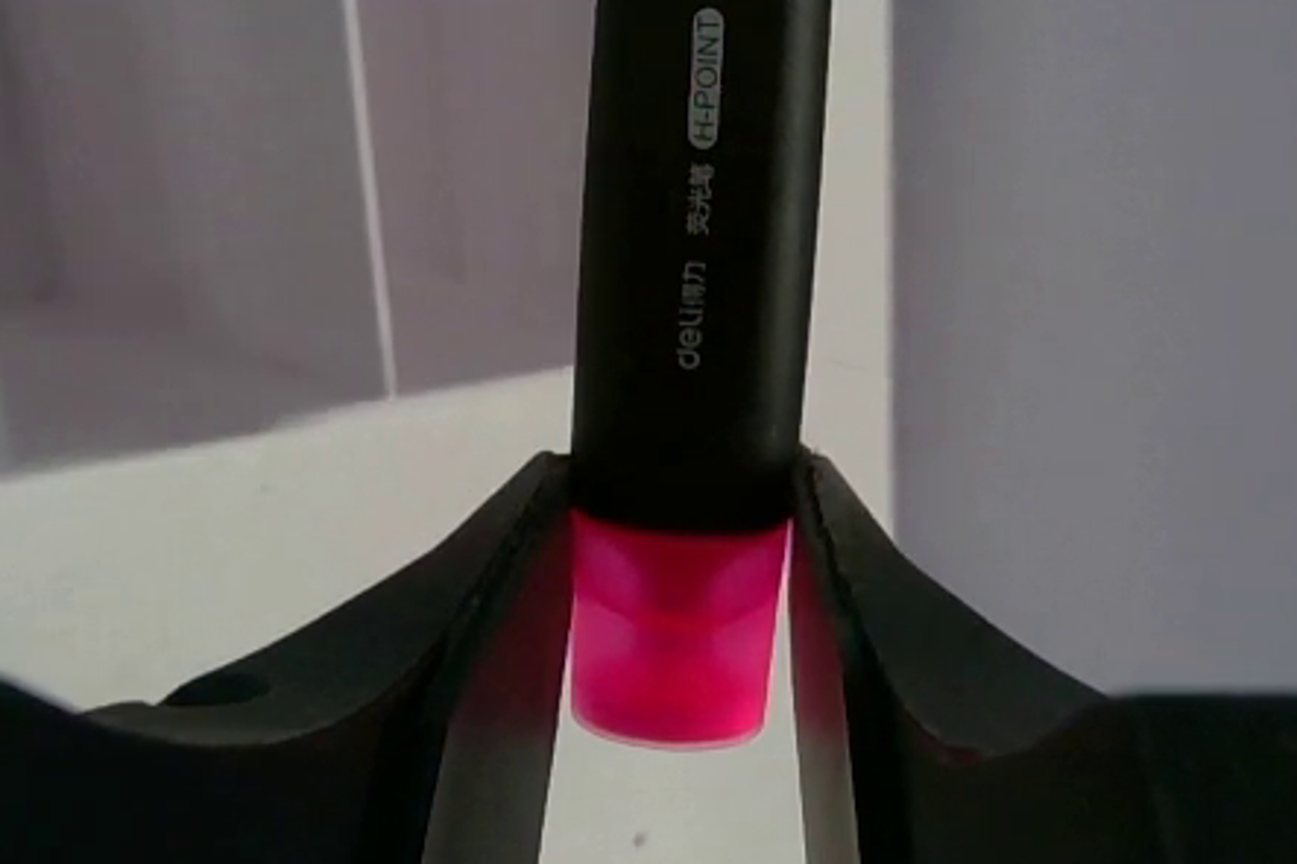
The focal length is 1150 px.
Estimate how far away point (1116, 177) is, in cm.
52.9
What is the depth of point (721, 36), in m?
0.118
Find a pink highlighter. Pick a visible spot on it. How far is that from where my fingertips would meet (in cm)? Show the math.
Where the fingertips would meet: pixel (681, 476), depth ≈ 14.9 cm
Pink highlighter: pixel (707, 118), depth ≈ 12.0 cm
Forward = object depth − fingertip depth = 12.0 − 14.9 = -2.9 cm
Right of the fingertips ≈ 0.4 cm
Down from the fingertips ≈ -4.0 cm
Total distance = √(forward² + right² + down²) = √((-2.9)² + 0.4² + (-4.0)²) = 5.0 cm
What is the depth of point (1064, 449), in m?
0.586
